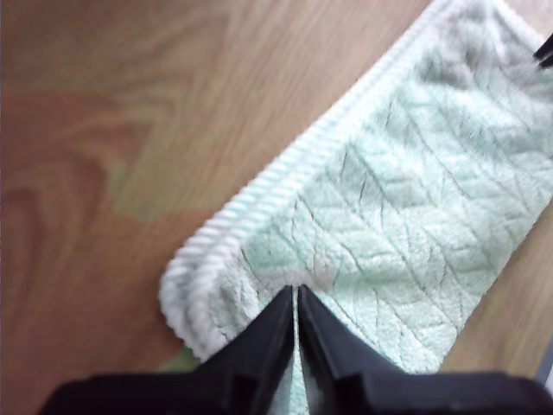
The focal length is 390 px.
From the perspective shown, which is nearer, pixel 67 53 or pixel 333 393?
pixel 333 393

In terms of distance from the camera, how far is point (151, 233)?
182 millimetres

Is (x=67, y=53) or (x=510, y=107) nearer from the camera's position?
(x=67, y=53)

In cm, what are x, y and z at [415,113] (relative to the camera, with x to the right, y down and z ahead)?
(7.8, -5.8, 23.0)

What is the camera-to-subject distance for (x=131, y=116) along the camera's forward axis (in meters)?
0.19

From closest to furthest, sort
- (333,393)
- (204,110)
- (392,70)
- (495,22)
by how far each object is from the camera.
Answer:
(333,393) < (204,110) < (392,70) < (495,22)

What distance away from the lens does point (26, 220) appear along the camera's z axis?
16.7cm

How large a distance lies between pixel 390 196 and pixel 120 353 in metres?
0.15

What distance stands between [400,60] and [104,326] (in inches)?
8.33

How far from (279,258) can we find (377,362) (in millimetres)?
114

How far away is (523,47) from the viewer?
0.27 metres

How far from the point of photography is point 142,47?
0.19m

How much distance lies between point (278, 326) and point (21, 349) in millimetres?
125

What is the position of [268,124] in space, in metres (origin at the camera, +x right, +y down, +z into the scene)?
(-0.008, -0.047, 0.207)

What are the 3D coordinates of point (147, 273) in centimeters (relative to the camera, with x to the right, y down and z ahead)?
(-6.2, 2.8, 18.0)

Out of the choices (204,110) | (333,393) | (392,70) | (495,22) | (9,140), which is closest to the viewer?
(333,393)

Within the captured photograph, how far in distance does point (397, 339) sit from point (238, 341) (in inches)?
5.52

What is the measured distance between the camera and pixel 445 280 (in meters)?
0.22

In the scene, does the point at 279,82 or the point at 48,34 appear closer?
the point at 48,34

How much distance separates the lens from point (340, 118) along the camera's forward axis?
0.21 meters

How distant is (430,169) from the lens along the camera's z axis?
229 millimetres

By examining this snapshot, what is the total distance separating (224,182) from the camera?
0.643 ft
